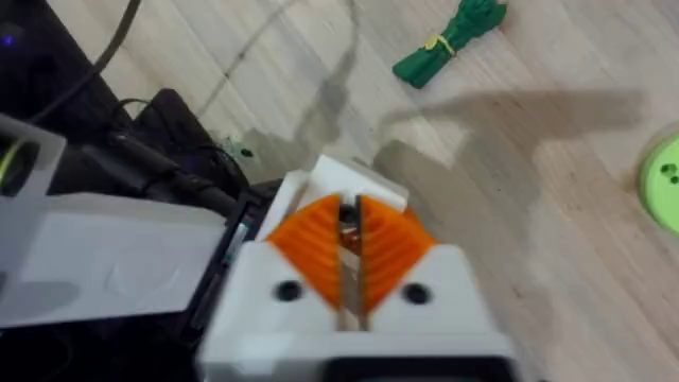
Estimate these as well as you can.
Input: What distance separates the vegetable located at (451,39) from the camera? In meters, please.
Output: ~0.317 meters
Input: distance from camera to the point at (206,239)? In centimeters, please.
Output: ~20.0 centimeters
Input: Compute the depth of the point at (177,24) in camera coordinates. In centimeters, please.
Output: ~41.3 centimeters
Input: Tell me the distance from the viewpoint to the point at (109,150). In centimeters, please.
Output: ~22.3 centimeters
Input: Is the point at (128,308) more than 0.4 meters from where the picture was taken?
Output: No
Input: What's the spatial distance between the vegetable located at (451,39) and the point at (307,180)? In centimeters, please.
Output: ~19.4 centimeters
